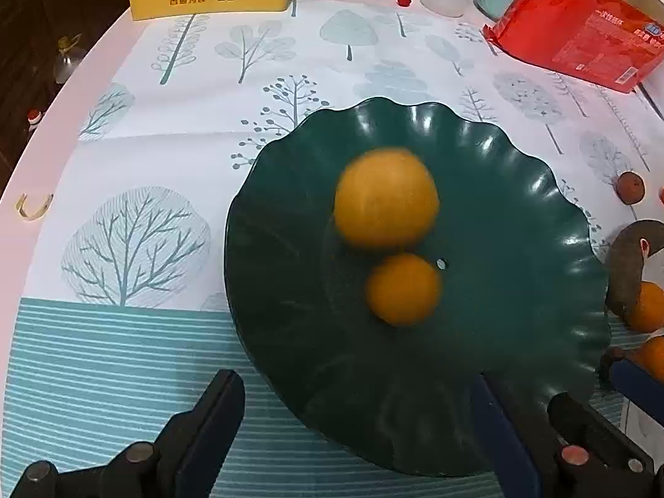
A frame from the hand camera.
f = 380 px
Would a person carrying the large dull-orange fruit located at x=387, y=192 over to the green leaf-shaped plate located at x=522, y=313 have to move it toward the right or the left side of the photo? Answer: Right
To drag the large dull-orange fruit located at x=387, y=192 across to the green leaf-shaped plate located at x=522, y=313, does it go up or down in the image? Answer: Down
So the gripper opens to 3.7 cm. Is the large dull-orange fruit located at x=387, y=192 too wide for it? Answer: Yes
